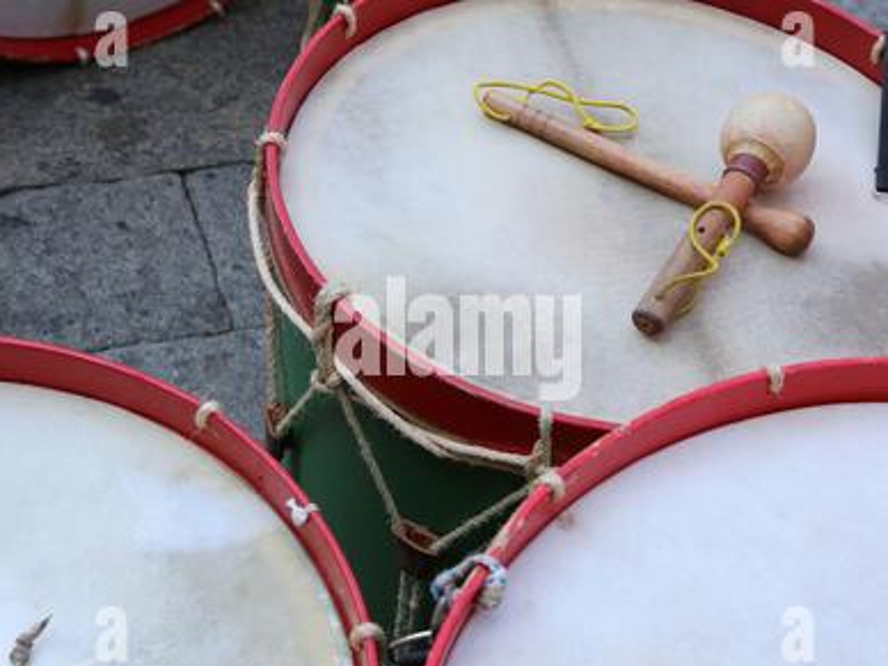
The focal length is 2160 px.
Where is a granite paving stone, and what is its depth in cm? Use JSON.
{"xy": [99, 264], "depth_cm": 216.6}
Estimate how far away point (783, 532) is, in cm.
123.5
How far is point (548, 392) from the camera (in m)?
1.381
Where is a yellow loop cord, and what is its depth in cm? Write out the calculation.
Position in the image: (564, 97)
Edge pixels: (474, 88), (639, 120)
Apparent size = √((639 - 474)² + (120 - 88)²) = 168 px
Real size ≈ 12.4 cm
Depth = focal length × real size / apparent size = 2160 × 12.4 / 168 = 159.4 cm
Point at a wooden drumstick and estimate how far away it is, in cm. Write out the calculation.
Position in the image: (651, 172)
Edge pixels: (484, 99), (811, 241)
Apparent size = √((811 - 484)² + (241 - 99)²) = 357 px
Real size ≈ 24.9 cm
Depth = focal length × real size / apparent size = 2160 × 24.9 / 357 = 150.7 cm
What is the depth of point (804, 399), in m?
1.298
